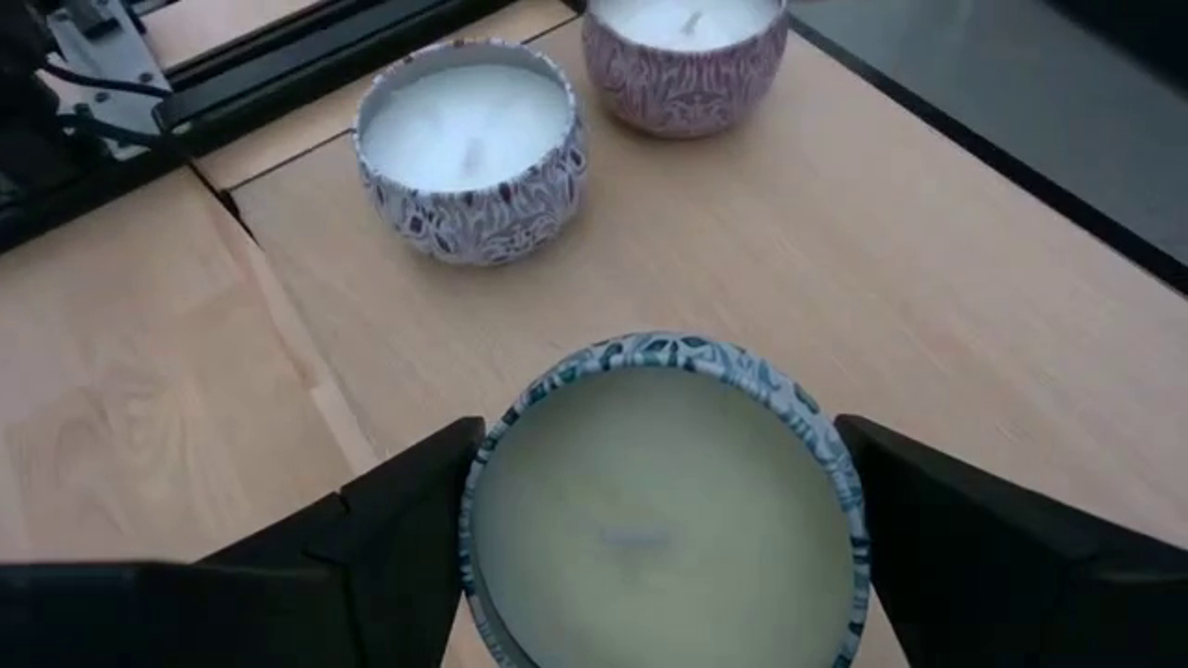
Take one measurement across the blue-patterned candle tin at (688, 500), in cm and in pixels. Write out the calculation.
Actual span ≈ 5.6 cm
Endpoints: (463, 500), (862, 500)
Span in pixels = 862 − 463 = 399 px
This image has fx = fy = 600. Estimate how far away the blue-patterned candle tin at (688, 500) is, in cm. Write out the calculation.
Depth = focal length × actual span ÷ span in pixels = 600 × 5.6 ÷ 399 = 8.4 cm
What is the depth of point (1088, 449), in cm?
14.0
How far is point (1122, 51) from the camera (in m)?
1.69
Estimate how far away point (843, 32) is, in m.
1.80
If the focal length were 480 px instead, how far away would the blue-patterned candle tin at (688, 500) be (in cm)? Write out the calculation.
Depth = focal length × actual span ÷ span in pixels = 480 × 5.6 ÷ 399 = 6.7 cm
